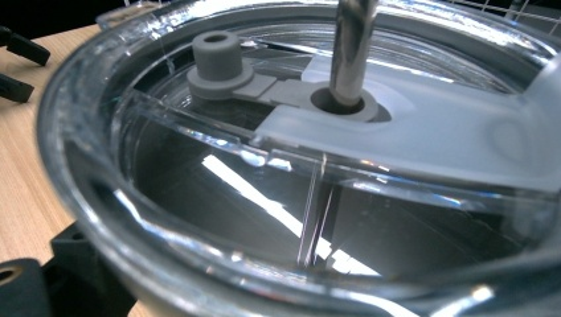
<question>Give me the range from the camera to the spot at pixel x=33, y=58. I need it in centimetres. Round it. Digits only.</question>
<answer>39</answer>
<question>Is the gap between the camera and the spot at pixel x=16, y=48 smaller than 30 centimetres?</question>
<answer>no</answer>
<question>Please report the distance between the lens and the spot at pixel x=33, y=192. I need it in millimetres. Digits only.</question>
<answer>238</answer>
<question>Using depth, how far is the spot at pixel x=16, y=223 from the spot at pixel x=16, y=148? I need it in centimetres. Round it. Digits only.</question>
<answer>10</answer>
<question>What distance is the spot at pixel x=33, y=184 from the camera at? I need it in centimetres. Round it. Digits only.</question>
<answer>24</answer>
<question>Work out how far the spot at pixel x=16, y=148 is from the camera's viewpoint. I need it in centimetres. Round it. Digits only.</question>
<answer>28</answer>
